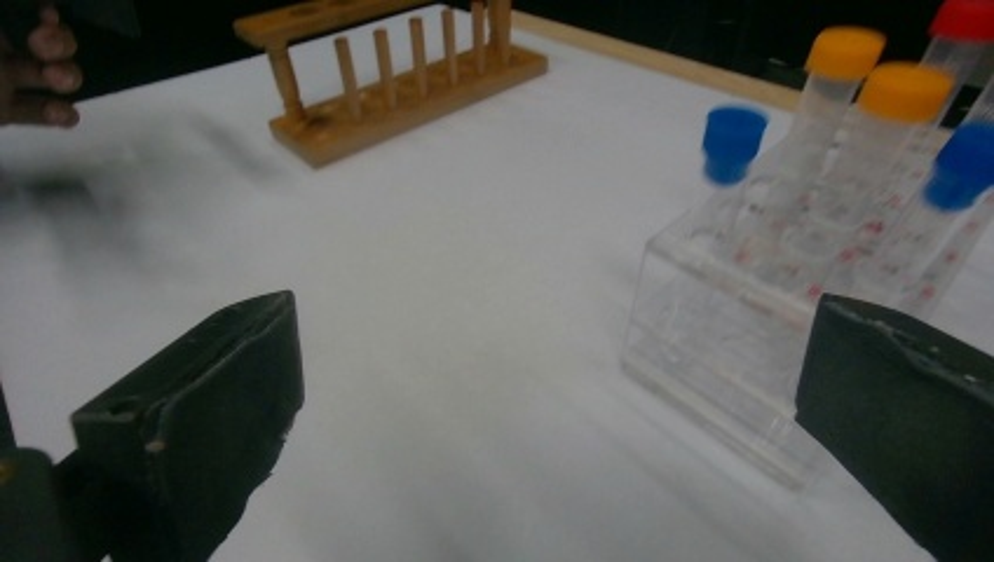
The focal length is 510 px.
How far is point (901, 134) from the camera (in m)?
0.156
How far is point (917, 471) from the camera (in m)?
0.066
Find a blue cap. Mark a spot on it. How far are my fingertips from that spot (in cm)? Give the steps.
Where the fingertips would meet: pixel (536, 310), depth ≈ 11.2 cm
Blue cap: pixel (737, 122), depth ≈ 14.3 cm
Forward = object depth - fingertip depth = 14.3 - 11.2 = 3.1 cm
Right of the fingertips ≈ 5.9 cm
Down from the fingertips ≈ -5.1 cm
Total distance = sqrt(forward^2 + right^2 + down^2) = sqrt(3.1^2 + 5.9^2 + (-5.1)^2) = 8.4 cm
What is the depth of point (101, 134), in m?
0.402
